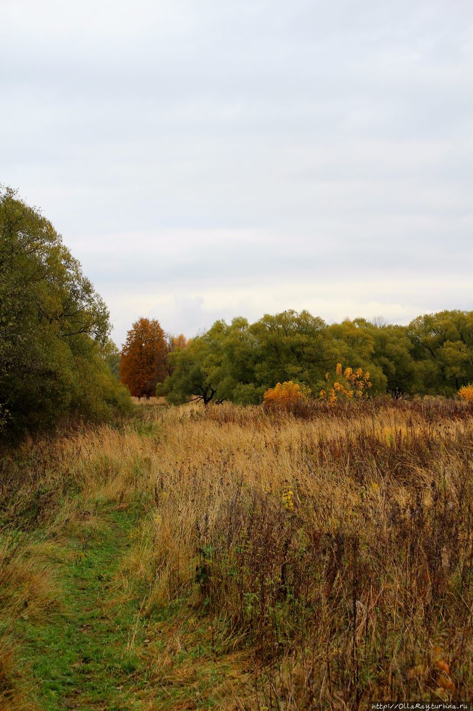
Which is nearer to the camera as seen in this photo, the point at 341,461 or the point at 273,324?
the point at 341,461

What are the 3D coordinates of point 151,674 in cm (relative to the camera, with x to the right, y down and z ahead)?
(-62, 231, 361)

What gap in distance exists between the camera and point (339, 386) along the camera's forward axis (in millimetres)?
17641

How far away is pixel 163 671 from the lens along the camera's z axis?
3605 mm

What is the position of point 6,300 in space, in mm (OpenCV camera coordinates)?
(-5689, -1364, 12320)

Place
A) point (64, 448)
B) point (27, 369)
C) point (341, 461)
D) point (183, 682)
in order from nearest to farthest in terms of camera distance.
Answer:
1. point (183, 682)
2. point (341, 461)
3. point (64, 448)
4. point (27, 369)

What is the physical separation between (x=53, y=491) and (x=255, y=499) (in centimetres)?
385

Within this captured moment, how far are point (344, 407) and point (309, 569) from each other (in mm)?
10509

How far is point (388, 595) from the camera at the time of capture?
361cm

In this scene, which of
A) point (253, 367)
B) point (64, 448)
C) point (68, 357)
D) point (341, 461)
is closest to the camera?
point (341, 461)

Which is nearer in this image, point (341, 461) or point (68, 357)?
point (341, 461)

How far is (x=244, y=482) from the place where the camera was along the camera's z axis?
24.0ft

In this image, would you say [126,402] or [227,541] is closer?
[227,541]

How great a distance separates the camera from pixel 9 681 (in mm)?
3246

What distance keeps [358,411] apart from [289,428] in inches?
118

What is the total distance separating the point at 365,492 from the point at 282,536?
1.83 m

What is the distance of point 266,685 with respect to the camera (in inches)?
124

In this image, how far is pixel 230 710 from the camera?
2928 millimetres

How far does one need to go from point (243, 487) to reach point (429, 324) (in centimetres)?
5105

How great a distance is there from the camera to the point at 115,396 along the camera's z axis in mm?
22766

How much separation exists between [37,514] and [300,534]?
415 cm

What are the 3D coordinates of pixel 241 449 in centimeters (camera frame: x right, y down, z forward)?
(10, 186, 992)

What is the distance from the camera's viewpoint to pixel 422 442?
8508mm
